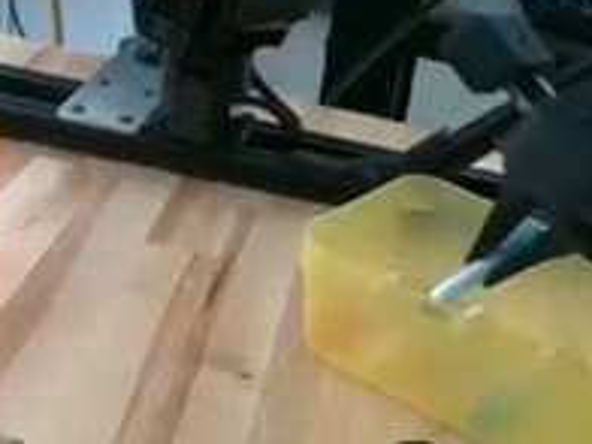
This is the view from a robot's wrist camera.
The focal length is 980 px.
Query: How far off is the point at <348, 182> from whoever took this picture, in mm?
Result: ~679 millimetres.
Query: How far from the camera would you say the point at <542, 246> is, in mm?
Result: ~482 millimetres.
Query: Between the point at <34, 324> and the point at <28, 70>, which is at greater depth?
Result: The point at <28, 70>.
